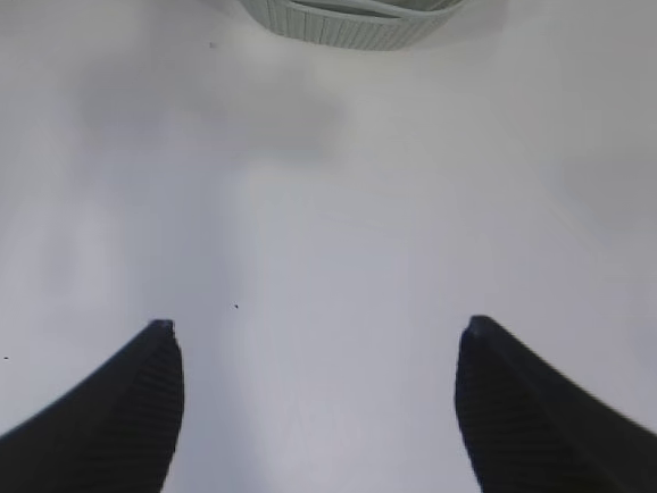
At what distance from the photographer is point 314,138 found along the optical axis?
15.11 inches

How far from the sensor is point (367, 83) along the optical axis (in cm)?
38.8

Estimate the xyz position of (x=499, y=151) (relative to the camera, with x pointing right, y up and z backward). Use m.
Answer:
(0.121, 0.067, -0.394)

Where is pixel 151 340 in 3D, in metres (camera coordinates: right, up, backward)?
(-0.033, -0.017, -0.105)

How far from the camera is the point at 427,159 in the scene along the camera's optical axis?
390 millimetres

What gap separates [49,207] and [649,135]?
16.54 inches

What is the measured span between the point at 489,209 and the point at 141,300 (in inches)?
9.65

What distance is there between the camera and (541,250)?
15.53 inches

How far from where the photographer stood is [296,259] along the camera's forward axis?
0.380m

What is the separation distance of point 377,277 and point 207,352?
124mm

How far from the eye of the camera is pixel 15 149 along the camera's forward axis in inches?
14.42

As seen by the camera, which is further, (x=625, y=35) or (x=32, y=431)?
(x=625, y=35)

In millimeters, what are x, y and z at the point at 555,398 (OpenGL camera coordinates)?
(34, -23, -86)

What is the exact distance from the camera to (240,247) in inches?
14.84

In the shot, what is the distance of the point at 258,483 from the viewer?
37.4 cm

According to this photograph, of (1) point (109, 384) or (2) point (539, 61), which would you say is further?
(2) point (539, 61)

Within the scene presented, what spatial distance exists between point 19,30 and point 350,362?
31.6 centimetres

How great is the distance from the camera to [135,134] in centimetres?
37.3

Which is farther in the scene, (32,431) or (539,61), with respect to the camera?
(539,61)

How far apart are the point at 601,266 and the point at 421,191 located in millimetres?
138

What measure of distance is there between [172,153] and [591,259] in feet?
0.985
